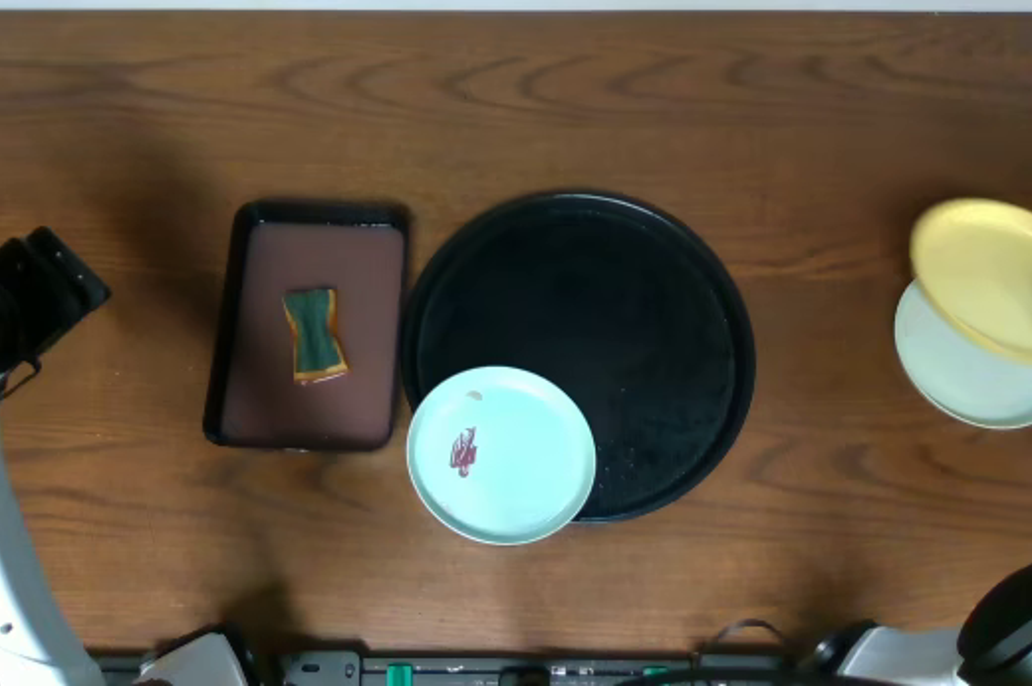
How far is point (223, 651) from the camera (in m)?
0.681
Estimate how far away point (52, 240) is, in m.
0.639
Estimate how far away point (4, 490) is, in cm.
44.7
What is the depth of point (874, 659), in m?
0.648
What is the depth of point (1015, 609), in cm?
46.3
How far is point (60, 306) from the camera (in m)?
0.617
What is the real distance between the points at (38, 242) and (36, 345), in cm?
7.6
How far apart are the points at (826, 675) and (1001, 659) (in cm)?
26.5
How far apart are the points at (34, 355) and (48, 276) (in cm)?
5.7
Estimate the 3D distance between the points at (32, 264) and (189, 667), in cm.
29.3
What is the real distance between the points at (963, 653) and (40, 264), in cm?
60.7
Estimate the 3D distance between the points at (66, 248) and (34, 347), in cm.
7.2
